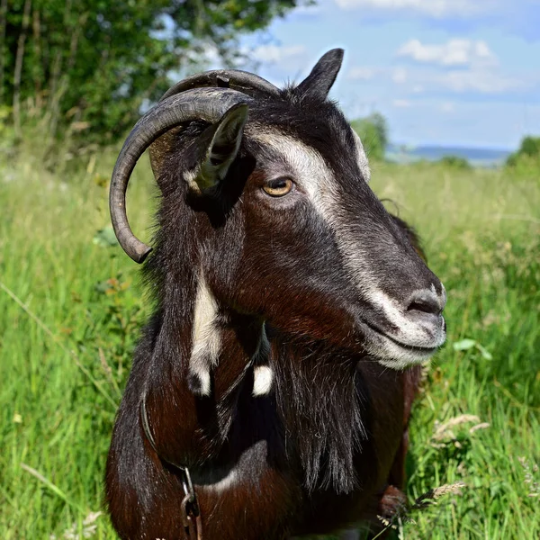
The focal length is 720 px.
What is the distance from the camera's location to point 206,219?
223cm

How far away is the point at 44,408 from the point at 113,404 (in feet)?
1.55

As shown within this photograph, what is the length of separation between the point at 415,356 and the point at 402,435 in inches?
64.5

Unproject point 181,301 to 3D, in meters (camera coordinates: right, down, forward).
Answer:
(-0.29, 0.10, 2.32)

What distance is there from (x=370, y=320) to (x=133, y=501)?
111 cm

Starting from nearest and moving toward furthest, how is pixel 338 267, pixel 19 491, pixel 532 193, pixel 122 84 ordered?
pixel 338 267 < pixel 19 491 < pixel 532 193 < pixel 122 84

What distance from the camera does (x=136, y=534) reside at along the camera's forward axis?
2.51m

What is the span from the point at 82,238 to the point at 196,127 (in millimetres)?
3335

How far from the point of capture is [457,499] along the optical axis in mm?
3193

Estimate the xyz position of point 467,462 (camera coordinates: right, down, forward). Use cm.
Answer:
(93, 90, 339)

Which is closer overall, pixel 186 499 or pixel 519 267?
pixel 186 499

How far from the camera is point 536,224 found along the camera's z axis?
18.4ft

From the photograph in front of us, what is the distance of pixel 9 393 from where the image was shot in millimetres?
3721

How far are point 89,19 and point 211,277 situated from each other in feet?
28.9

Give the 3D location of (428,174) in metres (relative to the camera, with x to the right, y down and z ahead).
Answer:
(2.81, -1.70, 12.73)

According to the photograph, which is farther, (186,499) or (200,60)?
(200,60)

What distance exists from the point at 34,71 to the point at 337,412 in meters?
8.89

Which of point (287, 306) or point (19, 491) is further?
point (19, 491)

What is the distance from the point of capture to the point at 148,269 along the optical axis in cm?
253

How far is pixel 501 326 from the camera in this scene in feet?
14.9

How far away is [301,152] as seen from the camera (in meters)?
2.17

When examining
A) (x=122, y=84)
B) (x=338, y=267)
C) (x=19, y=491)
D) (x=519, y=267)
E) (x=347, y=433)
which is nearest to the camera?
(x=338, y=267)

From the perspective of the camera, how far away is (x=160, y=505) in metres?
2.48
